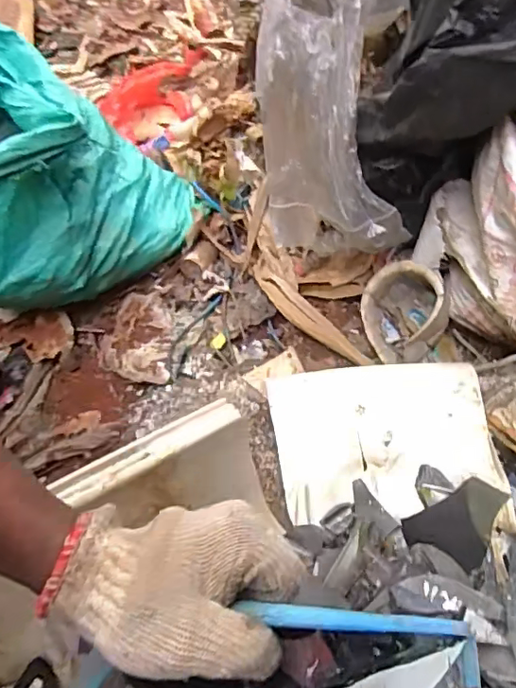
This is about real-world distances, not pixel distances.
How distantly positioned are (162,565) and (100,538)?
0.118ft

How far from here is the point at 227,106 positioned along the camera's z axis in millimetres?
1074

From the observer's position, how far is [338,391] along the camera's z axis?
653 mm

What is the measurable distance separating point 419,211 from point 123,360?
0.500 m

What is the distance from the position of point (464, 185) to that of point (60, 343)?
666mm

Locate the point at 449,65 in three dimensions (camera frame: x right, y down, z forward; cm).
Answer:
(17.8, -25.3, 45.1)

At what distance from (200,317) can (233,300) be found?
0.058m

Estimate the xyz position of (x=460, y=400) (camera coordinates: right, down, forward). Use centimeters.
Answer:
(25.1, 6.9, 59.8)

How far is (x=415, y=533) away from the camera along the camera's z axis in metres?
0.555

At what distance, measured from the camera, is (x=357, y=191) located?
64.0 centimetres

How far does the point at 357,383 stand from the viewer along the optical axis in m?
0.650

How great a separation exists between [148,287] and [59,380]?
0.196m

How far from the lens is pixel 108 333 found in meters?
0.927

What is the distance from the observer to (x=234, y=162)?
0.918 m

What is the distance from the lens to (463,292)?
657 millimetres

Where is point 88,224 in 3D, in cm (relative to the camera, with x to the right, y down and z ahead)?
(-22.1, -17.3, 86.4)

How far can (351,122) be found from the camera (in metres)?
0.612

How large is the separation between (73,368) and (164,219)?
0.276m
